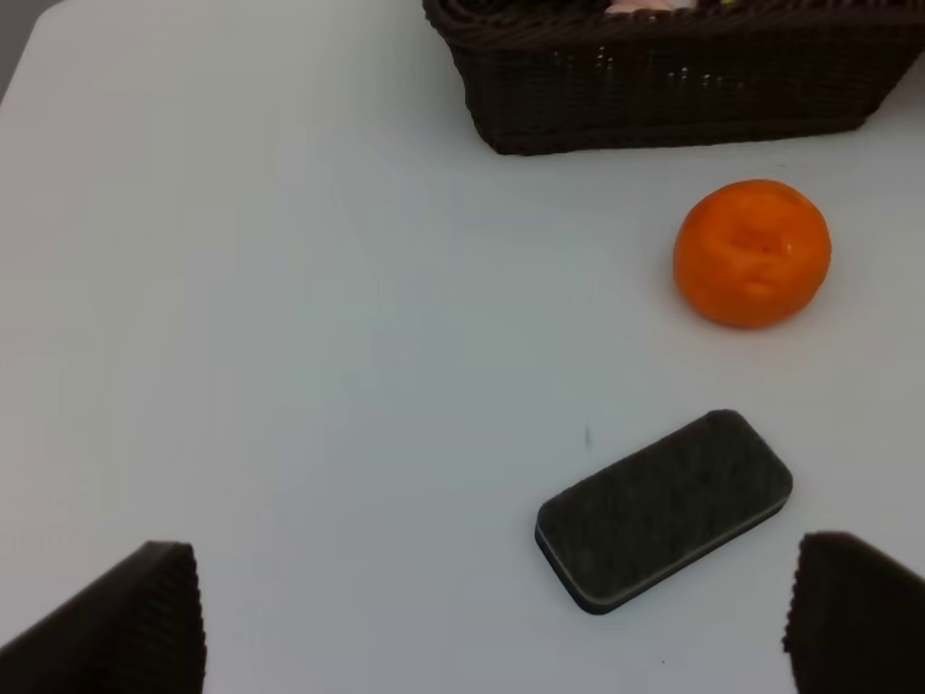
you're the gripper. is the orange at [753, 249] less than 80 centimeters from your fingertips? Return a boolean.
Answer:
true
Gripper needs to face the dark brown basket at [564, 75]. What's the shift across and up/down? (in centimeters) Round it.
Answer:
right 5, up 3
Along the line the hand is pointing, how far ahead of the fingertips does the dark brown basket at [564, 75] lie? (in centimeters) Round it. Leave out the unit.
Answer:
38
